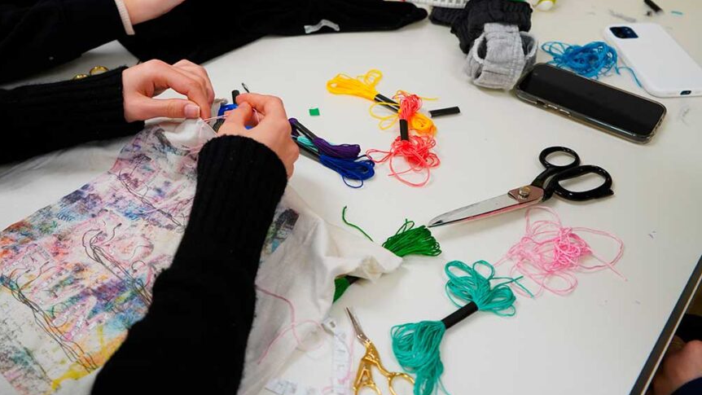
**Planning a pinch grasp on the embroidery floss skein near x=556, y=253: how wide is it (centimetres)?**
My estimate is 9.0 centimetres.

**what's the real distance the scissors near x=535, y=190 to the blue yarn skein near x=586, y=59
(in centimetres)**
Straight line: 21.7 centimetres.

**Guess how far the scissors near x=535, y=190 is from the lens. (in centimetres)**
Close to 70.1 centimetres.

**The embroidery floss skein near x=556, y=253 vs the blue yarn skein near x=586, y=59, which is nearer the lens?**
The embroidery floss skein is the nearer one.

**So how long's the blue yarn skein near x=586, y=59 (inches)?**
It measures roughly 3.9 inches.

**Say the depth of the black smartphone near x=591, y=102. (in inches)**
Close to 31.2 inches.

